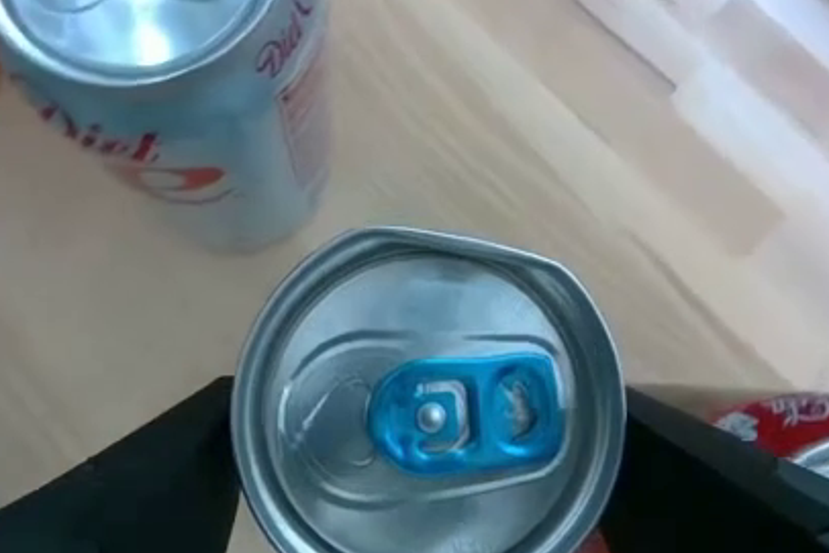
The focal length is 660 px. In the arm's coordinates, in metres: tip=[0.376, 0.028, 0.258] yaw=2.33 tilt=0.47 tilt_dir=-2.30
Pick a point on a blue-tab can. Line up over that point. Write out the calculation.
Blue-tab can: at (425, 415)
Going straight down, the gripper lands at: (431, 413)
Offset right in the image ≈ -0.002 m
Offset up in the image ≈ 0.001 m
Image right, in the arm's axes = (cos(yaw), sin(yaw)) = (cos(2.33), sin(2.33)) = (-0.688, 0.725)
Image up, in the arm's axes = (-sin(yaw), cos(yaw)) = (-0.725, -0.688)
Move = offset right · image right + offset up · image up = -0.002 · (-0.688, 0.725) + 0.001 · (-0.725, -0.688) = (0.001, -0.002) m
New position = tip + move = (0.376, 0.028) + (0.001, -0.002) = (0.377, 0.026) m
Distance to move = √(0.001² + (-0.002)²) = 0.002 m
Lined up before moving (within 0.02 m)? 0.002 < 0.02, so yes
